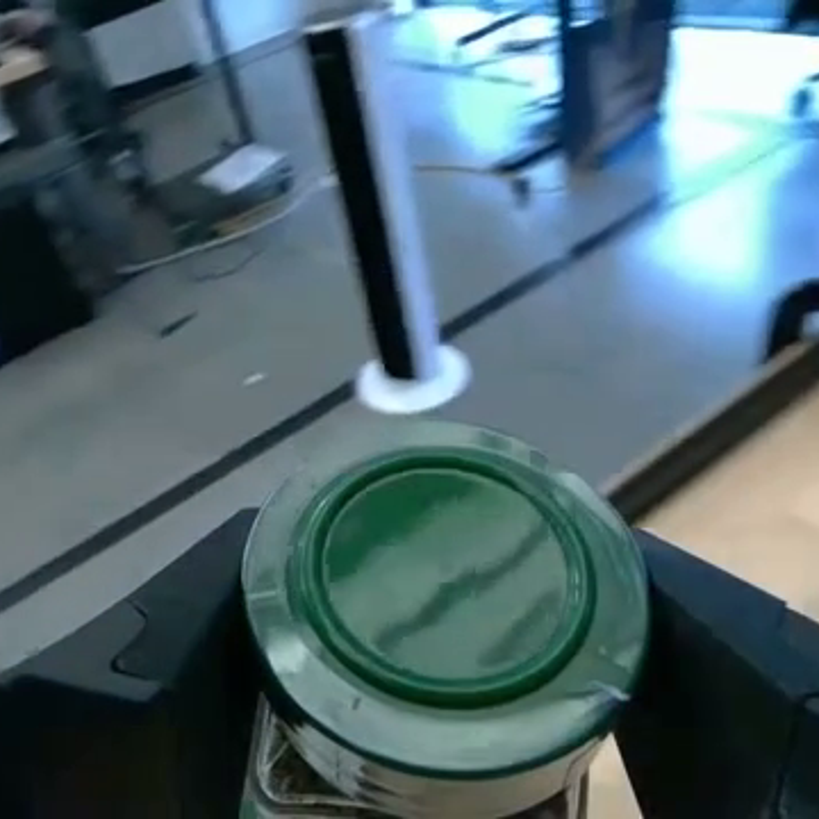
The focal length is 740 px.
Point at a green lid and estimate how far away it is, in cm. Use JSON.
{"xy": [444, 569], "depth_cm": 8.4}
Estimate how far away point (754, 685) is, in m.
0.063
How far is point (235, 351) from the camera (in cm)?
232.7
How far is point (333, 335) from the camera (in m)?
2.268
